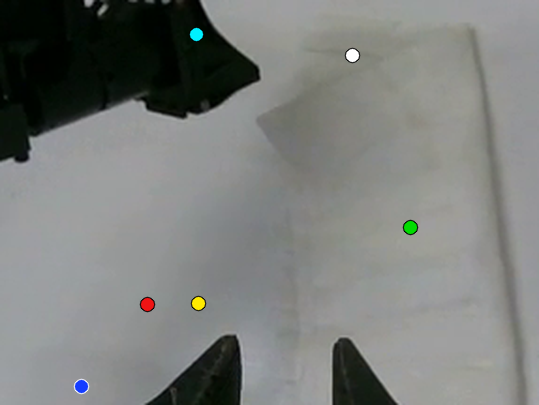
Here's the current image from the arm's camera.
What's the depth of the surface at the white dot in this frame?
694 mm.
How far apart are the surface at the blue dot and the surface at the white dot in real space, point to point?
406 mm.
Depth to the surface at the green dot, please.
604 mm.
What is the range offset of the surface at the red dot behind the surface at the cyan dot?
159 mm.
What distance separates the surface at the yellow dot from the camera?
678 mm.
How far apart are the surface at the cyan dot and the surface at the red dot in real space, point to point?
277 mm.
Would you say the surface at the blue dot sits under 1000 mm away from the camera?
Yep.
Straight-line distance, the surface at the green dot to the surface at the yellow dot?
209 mm.
